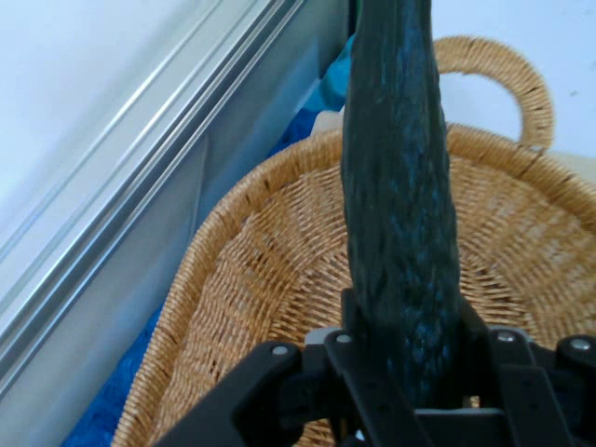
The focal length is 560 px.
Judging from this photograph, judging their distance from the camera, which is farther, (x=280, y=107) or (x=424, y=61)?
(x=280, y=107)

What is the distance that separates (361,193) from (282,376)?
0.168 feet

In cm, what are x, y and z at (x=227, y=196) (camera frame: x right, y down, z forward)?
(-4.2, -1.5, 33.0)

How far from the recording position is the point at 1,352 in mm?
414

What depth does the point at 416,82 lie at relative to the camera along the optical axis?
141 mm

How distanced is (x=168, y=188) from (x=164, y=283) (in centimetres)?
12.4

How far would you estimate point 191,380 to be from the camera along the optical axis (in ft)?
1.06

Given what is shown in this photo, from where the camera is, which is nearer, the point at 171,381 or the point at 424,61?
the point at 424,61

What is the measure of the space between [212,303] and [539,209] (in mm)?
204

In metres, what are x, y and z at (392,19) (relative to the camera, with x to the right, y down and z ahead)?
(0.023, -0.050, 0.139)

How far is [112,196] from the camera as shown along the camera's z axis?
459 mm

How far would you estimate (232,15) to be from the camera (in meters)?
0.54

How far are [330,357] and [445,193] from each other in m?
0.05

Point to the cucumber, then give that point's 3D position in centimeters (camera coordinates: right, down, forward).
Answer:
[401, 186], at (2.6, -0.9, 14.2)

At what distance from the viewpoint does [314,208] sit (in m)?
0.37

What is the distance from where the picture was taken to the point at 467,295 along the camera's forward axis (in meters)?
0.36

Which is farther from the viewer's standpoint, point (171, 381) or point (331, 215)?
point (331, 215)

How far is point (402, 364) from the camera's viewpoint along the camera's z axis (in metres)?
0.14
